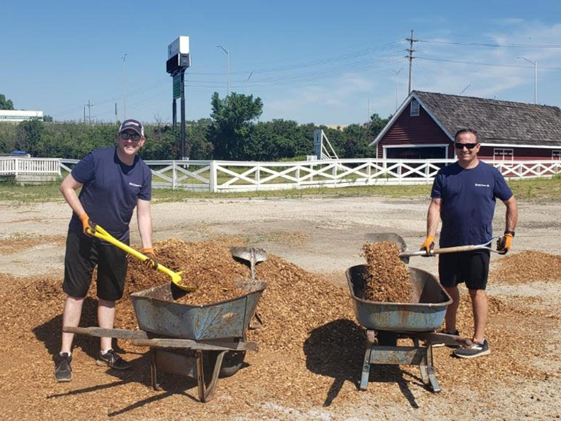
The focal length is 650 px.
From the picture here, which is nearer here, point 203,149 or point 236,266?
point 236,266

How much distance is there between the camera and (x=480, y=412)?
174 inches

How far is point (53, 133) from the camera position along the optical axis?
6573 cm

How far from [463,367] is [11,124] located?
2848 inches

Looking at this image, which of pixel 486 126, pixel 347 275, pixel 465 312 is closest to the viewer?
pixel 347 275

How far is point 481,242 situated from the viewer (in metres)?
5.42

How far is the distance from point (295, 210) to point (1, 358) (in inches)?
515

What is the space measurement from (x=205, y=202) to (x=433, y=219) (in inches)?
611

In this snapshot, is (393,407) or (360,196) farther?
(360,196)

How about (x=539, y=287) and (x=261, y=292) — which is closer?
(x=261, y=292)

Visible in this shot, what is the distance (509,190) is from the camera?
18.5ft

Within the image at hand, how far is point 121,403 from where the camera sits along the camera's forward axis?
4413 millimetres

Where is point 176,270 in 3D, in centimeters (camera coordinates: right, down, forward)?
(-86, 49, 538)

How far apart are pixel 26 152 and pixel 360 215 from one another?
4839cm

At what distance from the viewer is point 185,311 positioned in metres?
4.31

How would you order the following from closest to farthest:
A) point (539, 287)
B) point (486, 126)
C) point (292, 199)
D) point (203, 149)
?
point (539, 287) < point (292, 199) < point (486, 126) < point (203, 149)

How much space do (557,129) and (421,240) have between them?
3897 cm

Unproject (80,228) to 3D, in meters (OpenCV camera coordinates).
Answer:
(-1.51, 0.14, 4.93)

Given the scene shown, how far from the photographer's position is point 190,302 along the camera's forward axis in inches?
184

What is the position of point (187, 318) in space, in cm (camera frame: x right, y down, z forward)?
(-62, 71, 432)

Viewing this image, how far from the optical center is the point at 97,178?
4902mm

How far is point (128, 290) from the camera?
6264 mm

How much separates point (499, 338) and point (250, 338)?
2.27 metres
